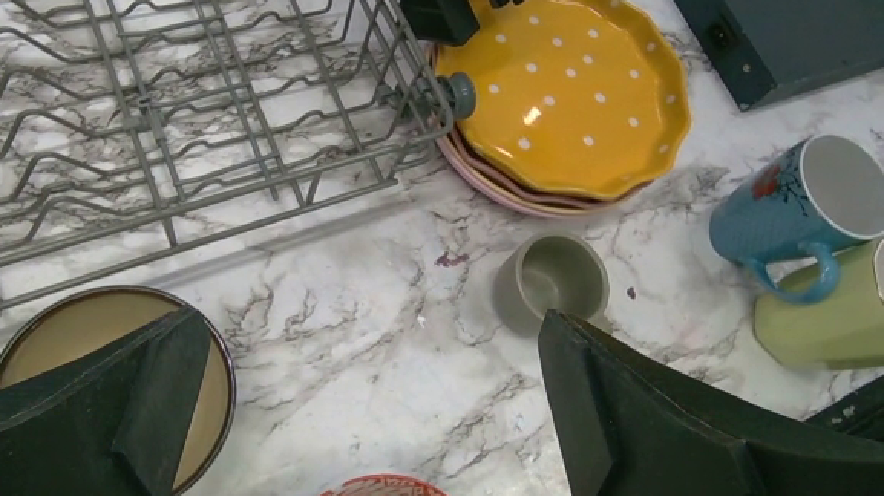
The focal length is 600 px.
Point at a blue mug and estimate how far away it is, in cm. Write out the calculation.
Position in the image: (814, 204)
Endpoints: (759, 173), (844, 247)
Size in the image = √((844 − 759)² + (247 − 173)²) = 113 px
Real size ≈ 7.5 cm
Distance from the camera = focal length × real size / size in the image = 600 × 7.5 / 113 = 39.8 cm
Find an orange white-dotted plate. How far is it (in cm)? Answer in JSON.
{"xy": [582, 112], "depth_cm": 44.2}
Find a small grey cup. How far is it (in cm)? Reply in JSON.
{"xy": [555, 273], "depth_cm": 42.5}
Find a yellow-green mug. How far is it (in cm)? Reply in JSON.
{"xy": [838, 331], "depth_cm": 40.3}
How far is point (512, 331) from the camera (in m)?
0.421
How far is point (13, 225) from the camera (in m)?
0.358
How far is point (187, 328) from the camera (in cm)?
13.9
